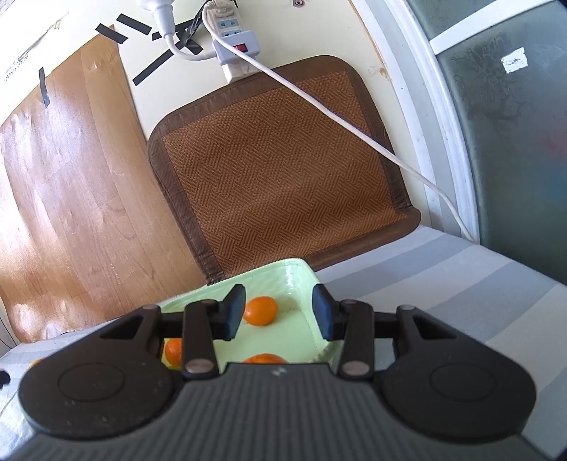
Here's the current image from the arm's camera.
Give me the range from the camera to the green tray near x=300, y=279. 24.4 centimeters
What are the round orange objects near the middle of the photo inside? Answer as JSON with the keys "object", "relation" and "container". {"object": "round orange objects", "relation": "in", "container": "light green tray"}
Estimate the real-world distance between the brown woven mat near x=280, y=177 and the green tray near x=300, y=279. 21.4 centimeters
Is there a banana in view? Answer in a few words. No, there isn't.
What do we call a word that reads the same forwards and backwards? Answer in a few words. A palindrome
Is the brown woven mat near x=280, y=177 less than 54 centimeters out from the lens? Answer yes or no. yes
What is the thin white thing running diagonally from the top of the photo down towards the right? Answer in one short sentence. It is a white electrical cable.
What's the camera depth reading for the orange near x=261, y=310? 25.2 centimeters
